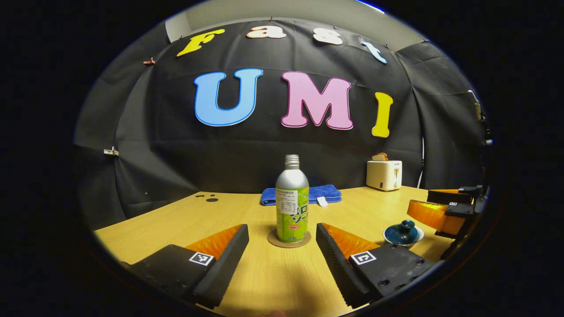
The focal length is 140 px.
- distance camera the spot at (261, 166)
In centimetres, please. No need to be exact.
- ~64 centimetres
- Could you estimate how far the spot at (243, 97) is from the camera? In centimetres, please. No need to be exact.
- ~56 centimetres
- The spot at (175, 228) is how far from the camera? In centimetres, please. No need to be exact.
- ~26 centimetres
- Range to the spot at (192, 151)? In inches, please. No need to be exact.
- ~24 inches
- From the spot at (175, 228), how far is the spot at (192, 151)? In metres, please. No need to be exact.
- ~0.46 metres
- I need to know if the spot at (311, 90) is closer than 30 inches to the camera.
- yes
